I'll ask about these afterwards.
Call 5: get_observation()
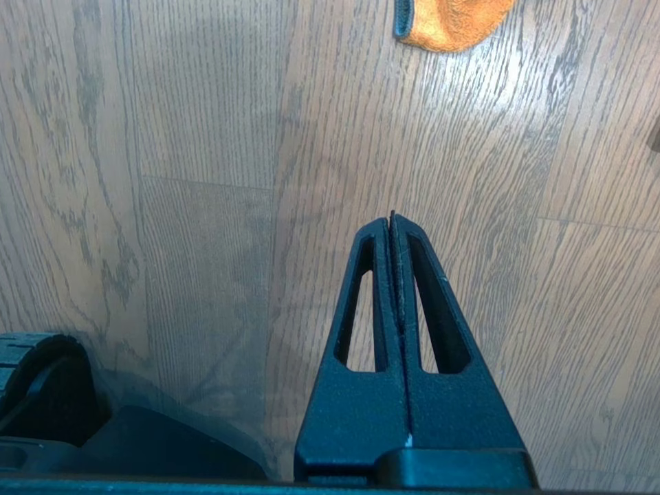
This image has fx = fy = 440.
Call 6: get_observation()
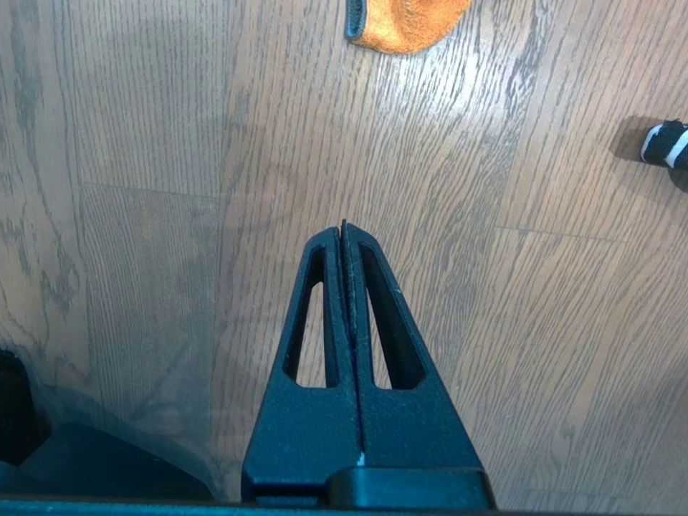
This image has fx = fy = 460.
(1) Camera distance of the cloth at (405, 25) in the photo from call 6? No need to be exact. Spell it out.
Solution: Three hundred fifty-six millimetres
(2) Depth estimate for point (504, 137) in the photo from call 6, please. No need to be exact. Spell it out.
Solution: Four hundred sixteen millimetres
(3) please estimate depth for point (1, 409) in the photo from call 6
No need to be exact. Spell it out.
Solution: Four hundred fourteen millimetres
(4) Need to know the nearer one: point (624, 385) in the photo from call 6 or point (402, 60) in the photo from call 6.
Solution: Point (402, 60) in the photo from call 6
